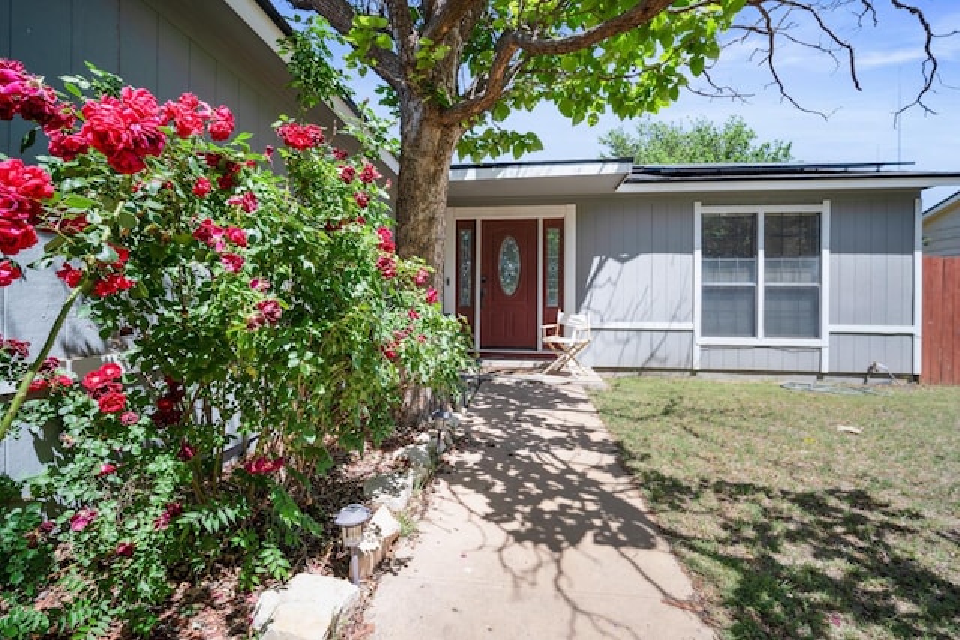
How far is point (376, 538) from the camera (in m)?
2.342
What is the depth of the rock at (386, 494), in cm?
286.9
